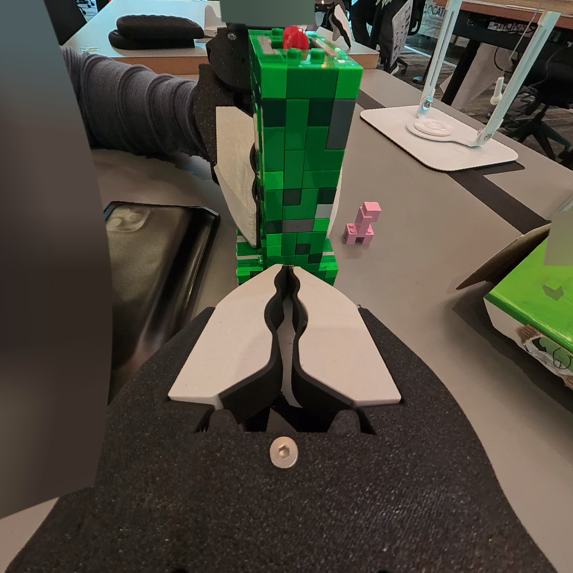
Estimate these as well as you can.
> Could you estimate how far the spot at x=209, y=251 is from the camera?
The camera is 8.7 inches from the spot at x=209, y=251.
> The spot at x=520, y=343 vs the spot at x=132, y=279, which is nearer the lens?
The spot at x=520, y=343.
> How far is the spot at x=140, y=143 from where the picture was taken?
Maybe 11.8 inches.
> The spot at x=252, y=494 — depth?
1.7 inches or so.
> How much farther from the viewer is the spot at x=539, y=319 than the spot at x=70, y=526?
3.8 inches behind.
> Estimate the distance that separates the spot at x=209, y=251 and the spot at x=132, y=279.
Around 2.6 inches.
